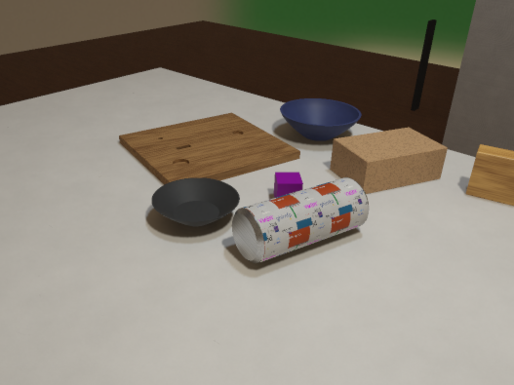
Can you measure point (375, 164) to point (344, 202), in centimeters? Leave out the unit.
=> 11
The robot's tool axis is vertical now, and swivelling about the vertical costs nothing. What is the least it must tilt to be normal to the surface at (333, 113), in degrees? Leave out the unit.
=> 46
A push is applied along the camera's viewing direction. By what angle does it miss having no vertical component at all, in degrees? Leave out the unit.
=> 29
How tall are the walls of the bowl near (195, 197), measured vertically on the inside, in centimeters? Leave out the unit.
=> 2
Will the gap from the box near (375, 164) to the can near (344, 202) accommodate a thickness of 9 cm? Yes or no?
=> no
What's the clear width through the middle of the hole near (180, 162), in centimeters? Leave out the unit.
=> 2
